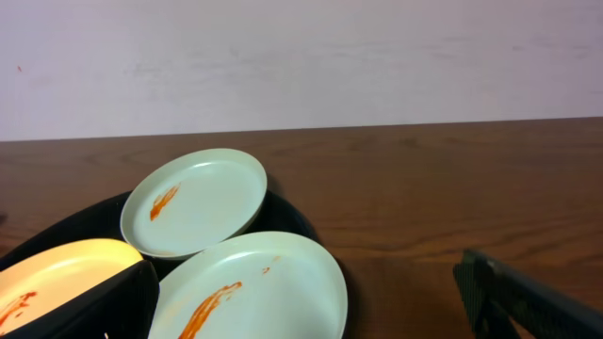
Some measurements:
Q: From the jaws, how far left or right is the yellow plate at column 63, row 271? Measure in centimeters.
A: 25.5 centimeters to the left
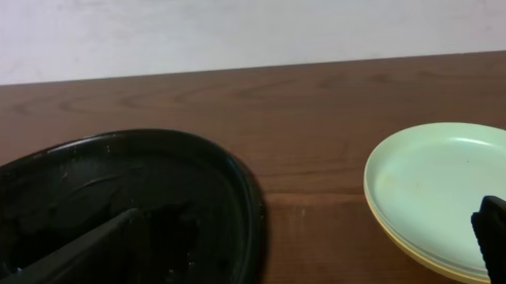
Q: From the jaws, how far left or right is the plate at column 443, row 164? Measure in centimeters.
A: 14.2 centimeters to the right
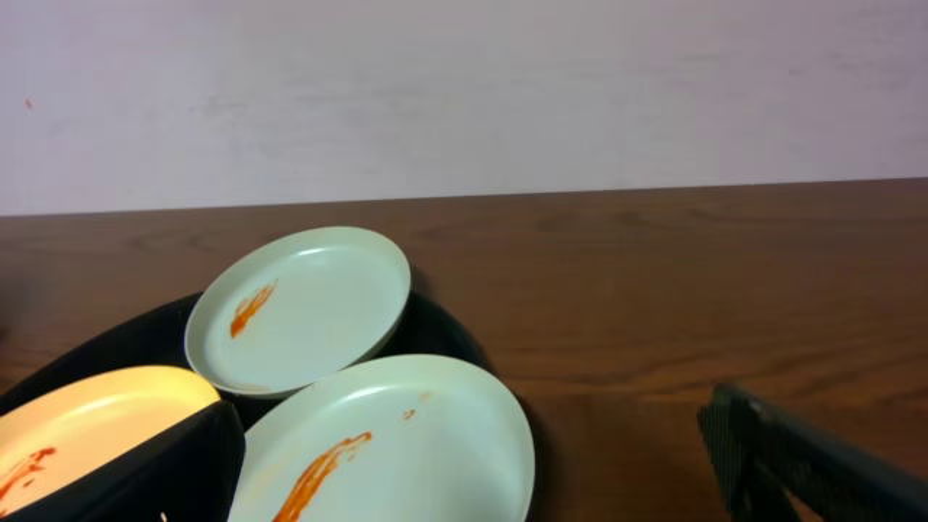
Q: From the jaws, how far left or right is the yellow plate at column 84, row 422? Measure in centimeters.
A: 26.1 centimeters to the left
